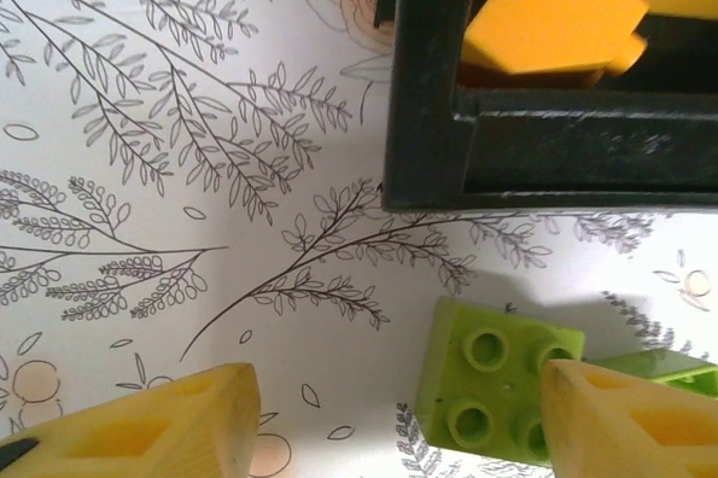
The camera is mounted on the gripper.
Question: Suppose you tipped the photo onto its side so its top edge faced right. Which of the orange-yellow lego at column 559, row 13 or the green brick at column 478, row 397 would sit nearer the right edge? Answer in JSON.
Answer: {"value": "the orange-yellow lego"}

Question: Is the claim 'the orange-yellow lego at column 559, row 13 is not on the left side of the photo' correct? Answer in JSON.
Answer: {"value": "yes"}

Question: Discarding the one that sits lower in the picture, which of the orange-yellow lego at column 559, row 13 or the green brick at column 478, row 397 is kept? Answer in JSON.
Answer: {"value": "the orange-yellow lego"}

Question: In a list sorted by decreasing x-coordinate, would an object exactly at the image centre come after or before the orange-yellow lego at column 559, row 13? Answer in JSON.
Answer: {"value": "after"}

